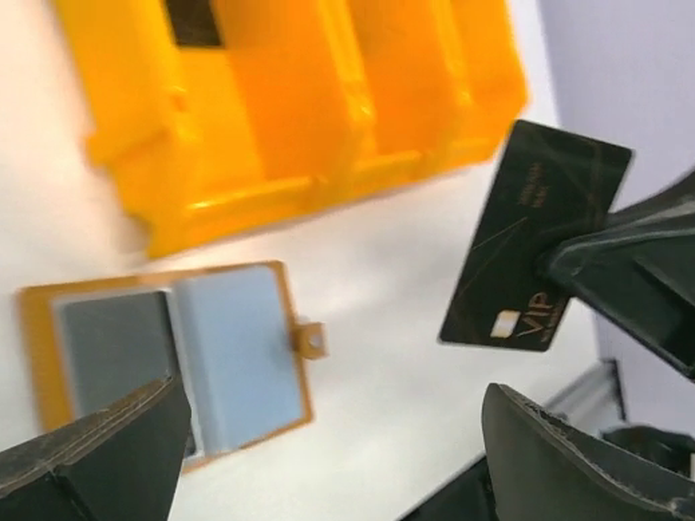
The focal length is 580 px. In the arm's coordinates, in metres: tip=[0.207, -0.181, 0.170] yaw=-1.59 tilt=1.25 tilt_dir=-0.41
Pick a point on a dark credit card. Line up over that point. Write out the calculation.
Dark credit card: pixel (534, 235)
Where the gripper would land: (65, 407)
Gap right in the image ≈ 0.087 m
Gap up in the image ≈ 0.062 m
Image right, in the arm's axes = (cos(yaw), sin(yaw)) = (cos(-1.59), sin(-1.59)) = (-0.019, -1.000)
Image up, in the arm's axes = (-sin(yaw), cos(yaw)) = (1.000, -0.019)
Move = gap right × image right + gap up × image up = 0.087 × (-0.019, -1.000) + 0.062 × (1.000, -0.019) = (0.060, -0.088) m
New position = tip + move = (0.207, -0.181) + (0.060, -0.088) = (0.267, -0.269) m
Length of the move = √(0.060² + (-0.088)²) = 0.107 m
Lined up before moving (within 0.02 m)? 0.107 ≥ 0.02, so no
